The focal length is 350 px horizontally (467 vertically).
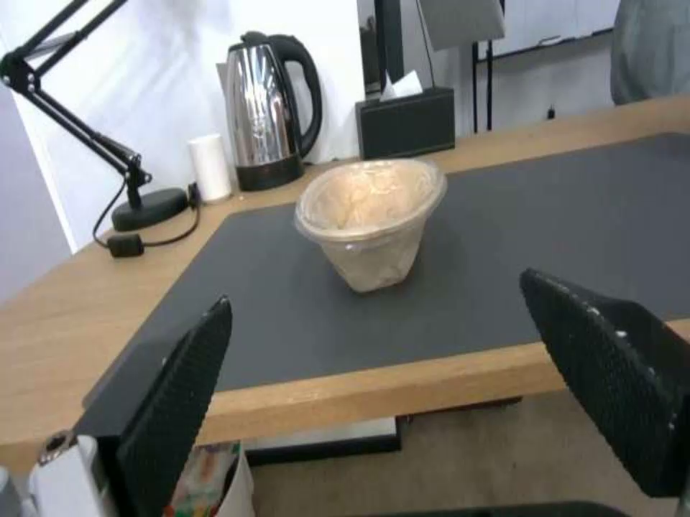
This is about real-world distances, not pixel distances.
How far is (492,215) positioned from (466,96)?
2510mm

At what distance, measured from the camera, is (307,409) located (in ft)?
0.714

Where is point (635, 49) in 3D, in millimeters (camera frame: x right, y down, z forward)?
(808, -442, 958)

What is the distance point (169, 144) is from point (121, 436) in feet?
2.960

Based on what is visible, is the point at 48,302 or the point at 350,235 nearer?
the point at 350,235

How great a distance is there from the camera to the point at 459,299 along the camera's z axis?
0.291 meters

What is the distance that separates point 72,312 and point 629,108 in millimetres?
1028

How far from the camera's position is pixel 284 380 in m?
0.241

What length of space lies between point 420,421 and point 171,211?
41.27 inches

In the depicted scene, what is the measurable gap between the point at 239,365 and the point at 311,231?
96 mm

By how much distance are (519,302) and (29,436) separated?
0.361m

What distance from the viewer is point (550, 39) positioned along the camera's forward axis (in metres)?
2.381

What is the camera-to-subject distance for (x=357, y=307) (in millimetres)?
305

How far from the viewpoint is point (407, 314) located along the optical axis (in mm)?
284

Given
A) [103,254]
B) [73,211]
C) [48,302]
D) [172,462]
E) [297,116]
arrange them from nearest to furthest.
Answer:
1. [172,462]
2. [48,302]
3. [103,254]
4. [297,116]
5. [73,211]

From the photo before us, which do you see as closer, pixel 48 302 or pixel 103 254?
pixel 48 302

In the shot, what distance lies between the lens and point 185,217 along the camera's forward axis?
0.655 metres

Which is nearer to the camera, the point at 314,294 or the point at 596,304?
the point at 596,304

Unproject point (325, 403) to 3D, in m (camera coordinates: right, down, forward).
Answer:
(-0.011, 0.066, 0.217)

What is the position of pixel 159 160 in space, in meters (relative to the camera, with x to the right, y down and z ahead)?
(-0.455, -0.188, 0.858)

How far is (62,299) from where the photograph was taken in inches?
17.06

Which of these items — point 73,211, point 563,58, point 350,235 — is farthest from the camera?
point 563,58

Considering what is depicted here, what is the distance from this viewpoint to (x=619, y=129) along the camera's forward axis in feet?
2.053
